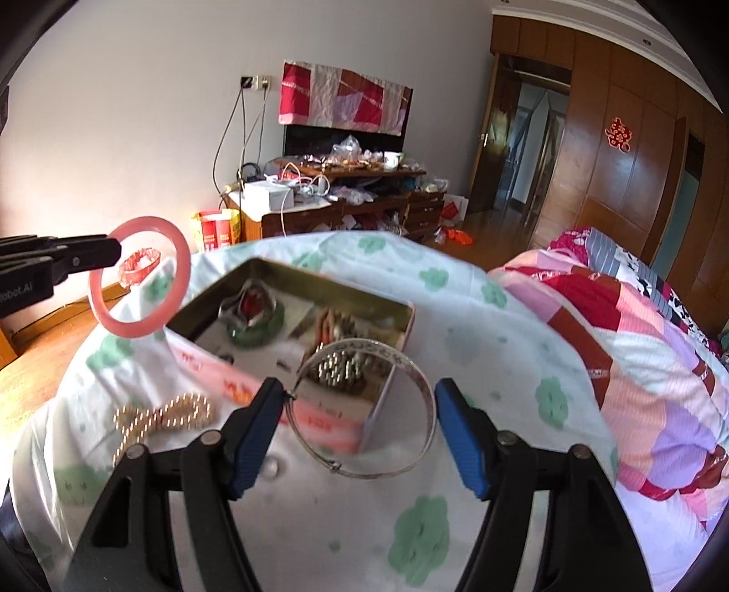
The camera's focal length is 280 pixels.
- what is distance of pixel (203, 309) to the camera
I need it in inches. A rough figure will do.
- 10 in.
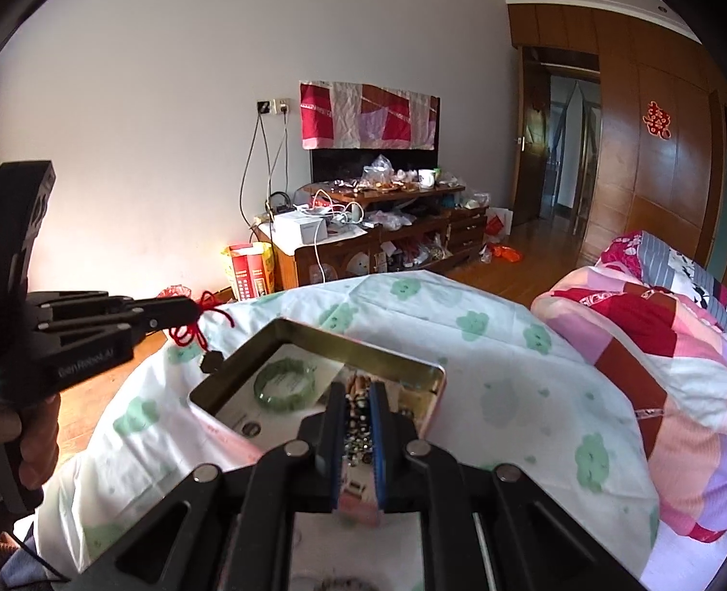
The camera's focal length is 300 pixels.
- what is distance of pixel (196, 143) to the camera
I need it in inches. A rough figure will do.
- 43 in.
